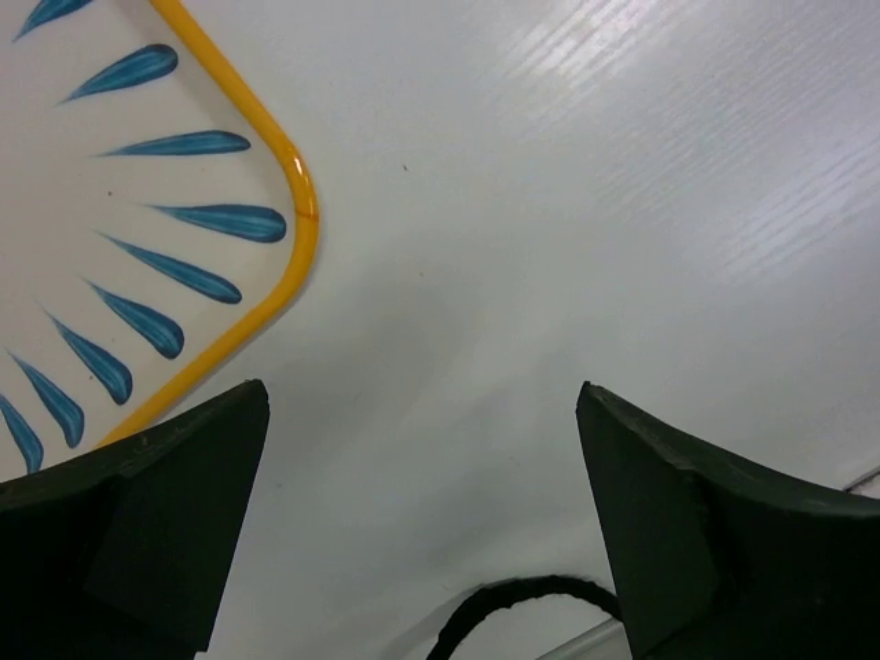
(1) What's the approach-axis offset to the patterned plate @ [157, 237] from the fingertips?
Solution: Around 7.9 centimetres
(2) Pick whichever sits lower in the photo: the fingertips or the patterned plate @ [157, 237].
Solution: The fingertips
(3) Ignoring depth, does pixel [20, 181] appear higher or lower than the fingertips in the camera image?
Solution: Higher
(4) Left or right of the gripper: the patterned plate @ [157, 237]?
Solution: Left
